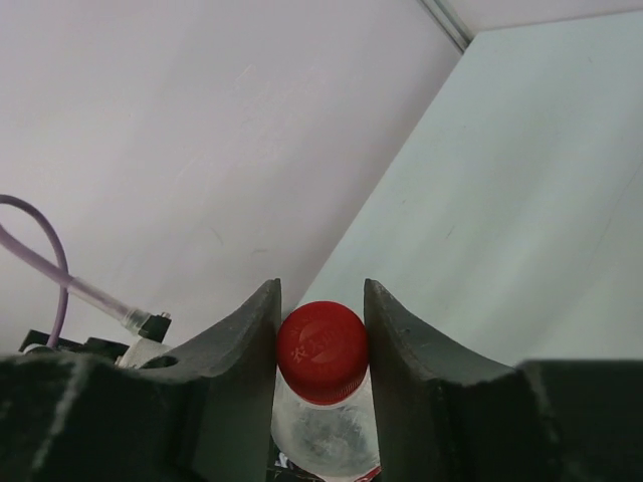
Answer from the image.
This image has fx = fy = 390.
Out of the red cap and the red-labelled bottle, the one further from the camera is the red-labelled bottle.
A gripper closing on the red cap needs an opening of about 3 centimeters.
